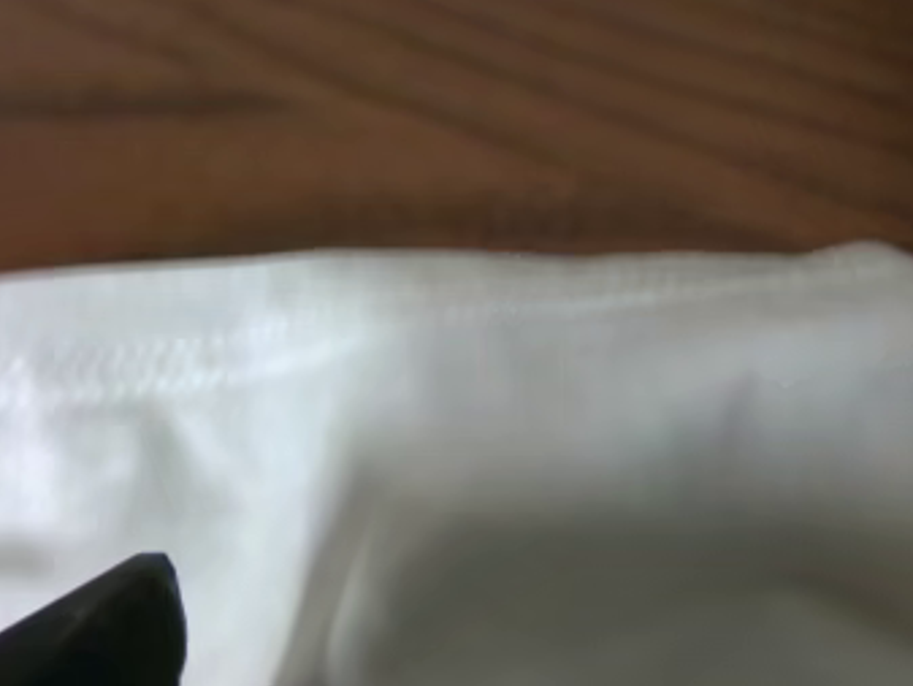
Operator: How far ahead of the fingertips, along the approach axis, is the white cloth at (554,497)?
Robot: 3.5 cm more.
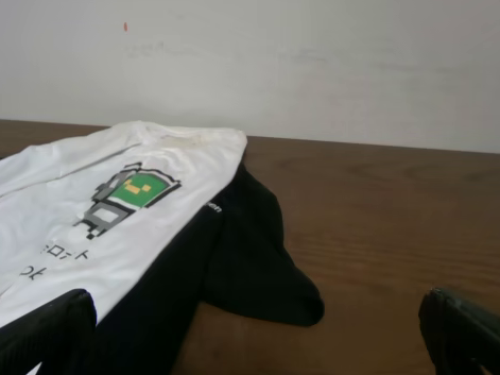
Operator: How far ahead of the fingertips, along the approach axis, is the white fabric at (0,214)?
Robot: 22.8 cm more.
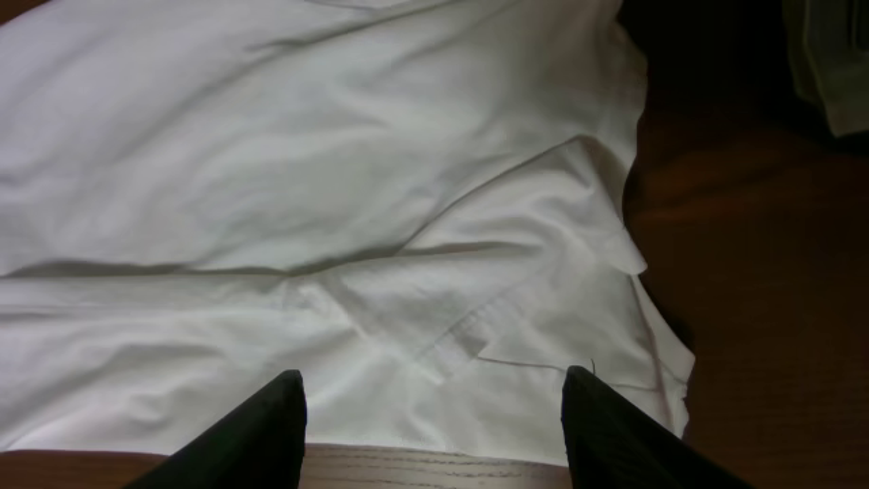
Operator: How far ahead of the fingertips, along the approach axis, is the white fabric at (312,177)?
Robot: 18.0 cm more.
